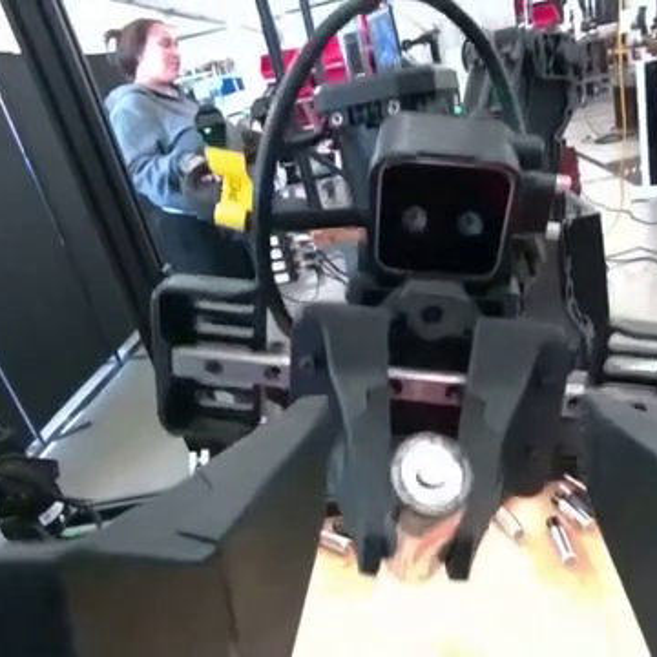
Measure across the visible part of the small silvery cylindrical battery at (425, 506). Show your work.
Real size ≈ 1.0 cm
Edges: (399, 506), (463, 507)
Apparent size = √((463 − 399)² + (507 − 506)²) = 64 px
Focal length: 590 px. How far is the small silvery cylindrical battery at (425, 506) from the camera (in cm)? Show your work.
Distance from the camera = focal length × real size ÷ apparent size = 590 × 1.0 ÷ 64 = 9.2 cm
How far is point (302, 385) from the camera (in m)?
0.179
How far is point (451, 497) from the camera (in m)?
0.096
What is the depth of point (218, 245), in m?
1.990
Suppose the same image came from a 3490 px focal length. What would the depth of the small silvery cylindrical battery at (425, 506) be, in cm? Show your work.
Distance from the camera = focal length × real size ÷ apparent size = 3490 × 1.0 ÷ 64 = 54.5 cm
